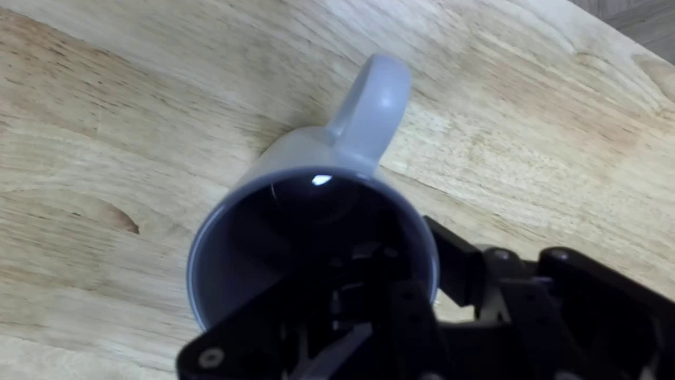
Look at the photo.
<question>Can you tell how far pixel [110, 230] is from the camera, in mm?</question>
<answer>246</answer>
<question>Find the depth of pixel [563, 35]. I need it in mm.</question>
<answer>244</answer>
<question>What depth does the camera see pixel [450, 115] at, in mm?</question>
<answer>251</answer>
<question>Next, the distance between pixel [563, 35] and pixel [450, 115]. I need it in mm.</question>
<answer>85</answer>
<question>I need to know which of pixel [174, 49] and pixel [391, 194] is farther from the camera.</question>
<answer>pixel [174, 49]</answer>
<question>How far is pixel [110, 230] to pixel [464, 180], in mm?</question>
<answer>236</answer>
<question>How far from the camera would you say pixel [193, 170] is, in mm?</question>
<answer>241</answer>
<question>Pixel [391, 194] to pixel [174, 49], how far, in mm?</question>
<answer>164</answer>
